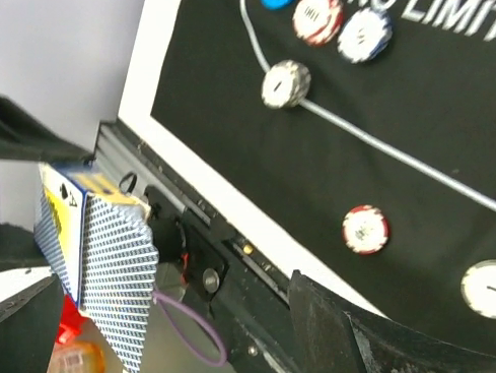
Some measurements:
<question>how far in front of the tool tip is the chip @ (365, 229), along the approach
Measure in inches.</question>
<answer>Around 5.6 inches.</answer>
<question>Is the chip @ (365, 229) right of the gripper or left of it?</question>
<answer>Right.</answer>
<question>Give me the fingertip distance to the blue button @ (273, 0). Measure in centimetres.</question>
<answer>Around 36.9 centimetres.</answer>
